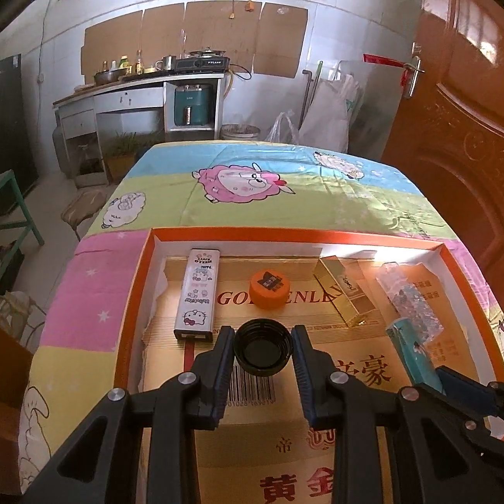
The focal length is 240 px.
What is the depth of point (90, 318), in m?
0.145
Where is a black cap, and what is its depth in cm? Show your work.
Position in the image: (263, 352)
Opposite edges: (263, 318), (263, 377)
Size in the image = 377 - 318 = 59 px
Actual size ≈ 3.2 cm
Depth = focal length × actual size / size in the image = 240 × 3.2 / 59 = 13.0 cm
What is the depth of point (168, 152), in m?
0.358
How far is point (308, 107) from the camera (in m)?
1.469
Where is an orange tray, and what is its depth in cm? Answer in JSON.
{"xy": [133, 310], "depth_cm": 13.2}
